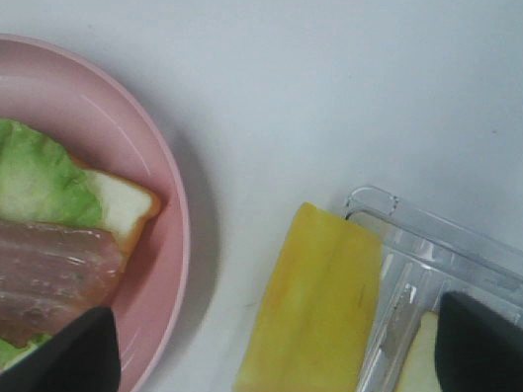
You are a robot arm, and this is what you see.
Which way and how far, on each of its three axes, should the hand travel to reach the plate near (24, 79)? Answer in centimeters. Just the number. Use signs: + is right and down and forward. [-12.0, -4.3, +15.8]
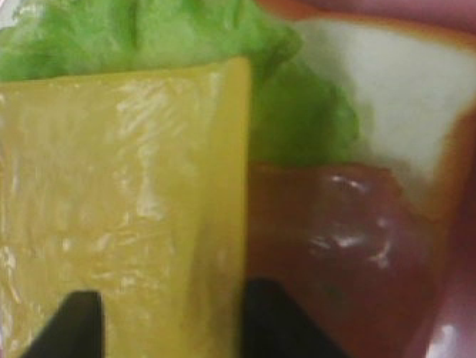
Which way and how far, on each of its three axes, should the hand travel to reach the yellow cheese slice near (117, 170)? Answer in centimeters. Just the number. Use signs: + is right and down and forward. [-0.7, -2.3, +2.0]
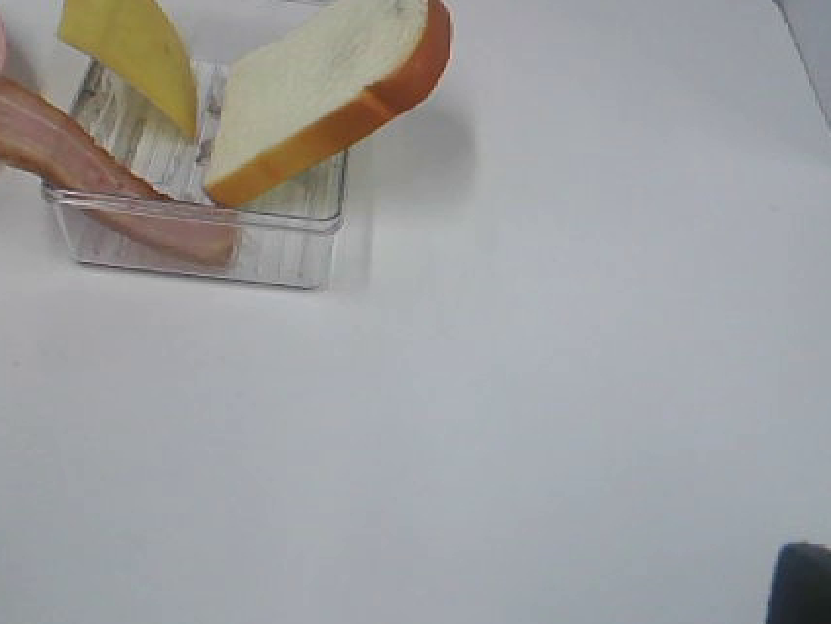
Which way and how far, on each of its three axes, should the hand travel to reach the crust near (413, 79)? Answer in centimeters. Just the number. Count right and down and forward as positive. [+2.1, -3.1, +33.9]
